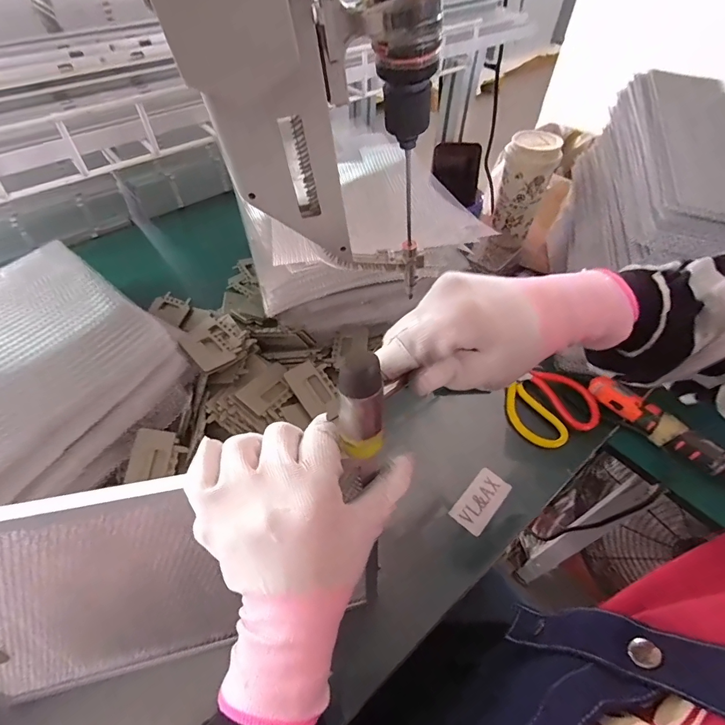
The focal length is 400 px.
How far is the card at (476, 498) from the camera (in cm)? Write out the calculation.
Edge pixels: (498, 476), (461, 526)
Actual span ≈ 7.4 cm
Apparent span = √((498 - 461)² + (526 - 476)²) = 62 px
Depth = focal length × actual span / apparent span = 400 × 7.4 / 62 = 47.7 cm
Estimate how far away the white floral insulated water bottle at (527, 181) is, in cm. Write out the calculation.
Edge pixels: (551, 132), (499, 244)
Actual span ≈ 21.8 cm
Apparent span = √((551 - 499)² + (244 - 132)²) = 123 px
Depth = focal length × actual span / apparent span = 400 × 21.8 / 123 = 70.9 cm
